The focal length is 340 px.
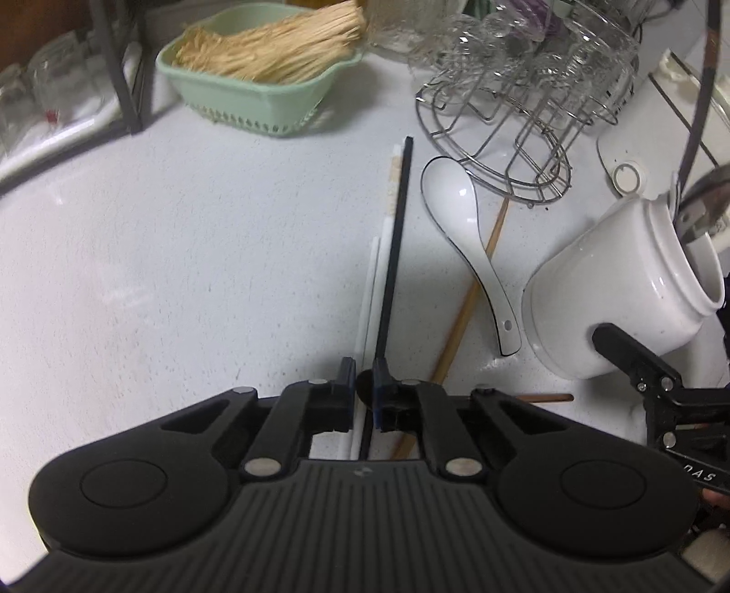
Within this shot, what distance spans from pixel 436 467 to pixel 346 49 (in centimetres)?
23.3

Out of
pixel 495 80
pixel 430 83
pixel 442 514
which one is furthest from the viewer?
pixel 430 83

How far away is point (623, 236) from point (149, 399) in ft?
0.825

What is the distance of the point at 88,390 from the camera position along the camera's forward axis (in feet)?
0.476

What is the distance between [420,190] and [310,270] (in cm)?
10.3

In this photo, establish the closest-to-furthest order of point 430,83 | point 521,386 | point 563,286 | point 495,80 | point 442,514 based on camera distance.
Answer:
1. point 442,514
2. point 563,286
3. point 521,386
4. point 495,80
5. point 430,83

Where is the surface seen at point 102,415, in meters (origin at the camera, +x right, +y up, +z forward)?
(-0.148, -0.072, 0.142)

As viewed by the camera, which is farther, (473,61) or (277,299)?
(473,61)

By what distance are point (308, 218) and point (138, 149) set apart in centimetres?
15.6

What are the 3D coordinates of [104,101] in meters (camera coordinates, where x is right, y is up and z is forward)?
(-0.242, 0.173, 0.215)

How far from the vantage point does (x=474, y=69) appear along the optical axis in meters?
0.225

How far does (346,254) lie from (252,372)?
0.090m

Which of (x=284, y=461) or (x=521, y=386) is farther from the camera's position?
(x=521, y=386)

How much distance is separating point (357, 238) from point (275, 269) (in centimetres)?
5.5

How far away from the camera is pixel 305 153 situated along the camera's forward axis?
23.6 centimetres

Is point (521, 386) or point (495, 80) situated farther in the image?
point (495, 80)

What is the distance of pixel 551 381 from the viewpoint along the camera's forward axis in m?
0.203

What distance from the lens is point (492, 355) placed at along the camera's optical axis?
0.202 meters

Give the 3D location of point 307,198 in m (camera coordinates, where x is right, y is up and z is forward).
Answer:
(-0.037, 0.059, 0.221)

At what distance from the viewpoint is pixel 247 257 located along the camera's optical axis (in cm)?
19.7

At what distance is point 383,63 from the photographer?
12.18 inches

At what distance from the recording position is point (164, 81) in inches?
9.73

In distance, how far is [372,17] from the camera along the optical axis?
0.909 ft
